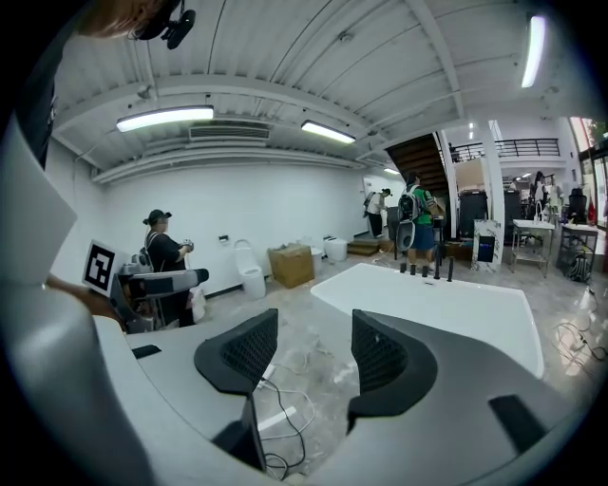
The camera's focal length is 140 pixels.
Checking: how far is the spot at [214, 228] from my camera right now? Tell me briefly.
7.8 ft or so.
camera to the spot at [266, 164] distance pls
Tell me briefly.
Close to 9.4 ft.
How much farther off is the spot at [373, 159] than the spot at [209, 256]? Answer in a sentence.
The spot at [373, 159] sits 4.7 ft further back.
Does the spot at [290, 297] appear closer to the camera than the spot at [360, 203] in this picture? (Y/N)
Y
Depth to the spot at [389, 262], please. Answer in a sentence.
It's about 9.4 ft away.
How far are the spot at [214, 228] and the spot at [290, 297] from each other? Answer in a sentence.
It comes to 6.2 ft.
